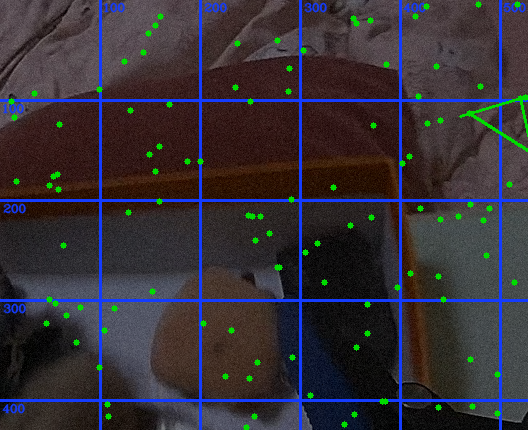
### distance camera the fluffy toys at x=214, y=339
18.8 cm

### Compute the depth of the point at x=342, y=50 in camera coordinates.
47.0 cm

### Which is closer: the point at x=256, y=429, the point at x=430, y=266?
The point at x=256, y=429

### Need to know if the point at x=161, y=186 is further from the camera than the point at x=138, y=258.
No

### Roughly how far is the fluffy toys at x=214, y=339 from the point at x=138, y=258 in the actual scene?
6.5 cm

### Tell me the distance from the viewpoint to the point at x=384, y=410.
8.2 cm

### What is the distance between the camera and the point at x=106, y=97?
32.6 cm

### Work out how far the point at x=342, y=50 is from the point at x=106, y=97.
24.9 cm

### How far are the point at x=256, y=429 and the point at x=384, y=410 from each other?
12.9 cm

